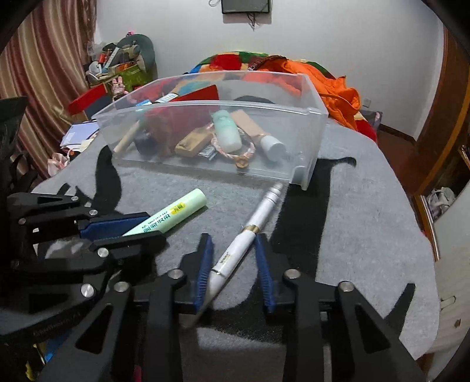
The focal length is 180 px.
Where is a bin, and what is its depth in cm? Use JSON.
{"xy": [308, 141], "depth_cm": 12.1}
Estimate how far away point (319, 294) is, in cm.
6.5
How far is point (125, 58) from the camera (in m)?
1.162
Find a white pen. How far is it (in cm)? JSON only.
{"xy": [250, 231], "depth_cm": 12.3}
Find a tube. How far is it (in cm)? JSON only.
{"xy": [173, 212], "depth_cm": 13.0}
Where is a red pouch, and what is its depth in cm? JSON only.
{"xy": [167, 123], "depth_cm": 14.7}
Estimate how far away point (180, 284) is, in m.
0.071
